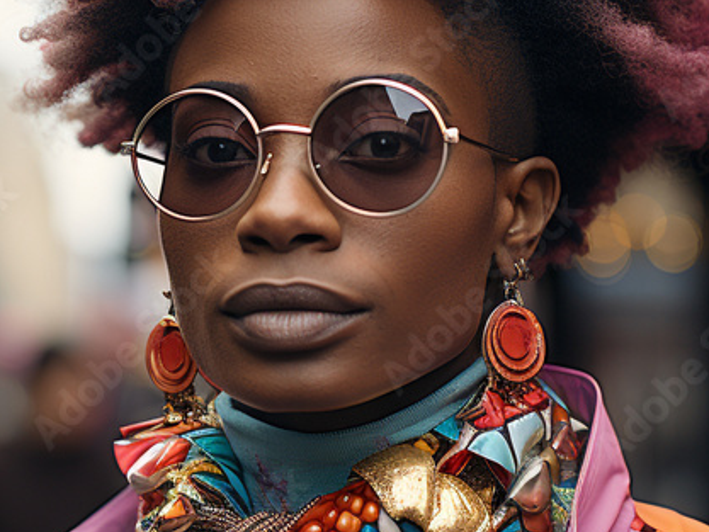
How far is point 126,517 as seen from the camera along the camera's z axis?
2.19 meters

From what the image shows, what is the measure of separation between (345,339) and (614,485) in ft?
1.61

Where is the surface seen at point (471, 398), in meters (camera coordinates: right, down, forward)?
(0.18, 0.20, 1.89)

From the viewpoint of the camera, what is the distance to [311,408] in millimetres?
1758

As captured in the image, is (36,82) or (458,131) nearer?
(458,131)

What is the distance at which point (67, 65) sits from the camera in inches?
86.9

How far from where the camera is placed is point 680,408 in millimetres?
8188

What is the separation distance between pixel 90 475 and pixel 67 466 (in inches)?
4.0

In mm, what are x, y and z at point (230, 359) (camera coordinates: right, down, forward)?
(-182, 137, 1776)

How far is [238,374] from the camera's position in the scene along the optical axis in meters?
1.78

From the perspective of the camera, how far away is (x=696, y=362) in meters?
6.50

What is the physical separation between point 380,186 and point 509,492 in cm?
48

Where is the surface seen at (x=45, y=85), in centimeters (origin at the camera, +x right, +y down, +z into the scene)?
(-58, -34, 225)

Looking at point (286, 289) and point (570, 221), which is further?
point (570, 221)

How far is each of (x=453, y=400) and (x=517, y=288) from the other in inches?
8.2

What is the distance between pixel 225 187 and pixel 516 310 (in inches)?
18.6

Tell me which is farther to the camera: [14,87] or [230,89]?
[14,87]

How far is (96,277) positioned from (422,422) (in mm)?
22107

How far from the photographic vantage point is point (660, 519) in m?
1.99

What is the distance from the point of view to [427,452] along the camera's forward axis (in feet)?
5.98

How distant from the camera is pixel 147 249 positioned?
19.3ft

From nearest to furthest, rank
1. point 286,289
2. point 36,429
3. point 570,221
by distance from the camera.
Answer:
point 286,289 < point 570,221 < point 36,429

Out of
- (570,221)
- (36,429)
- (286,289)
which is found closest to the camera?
(286,289)
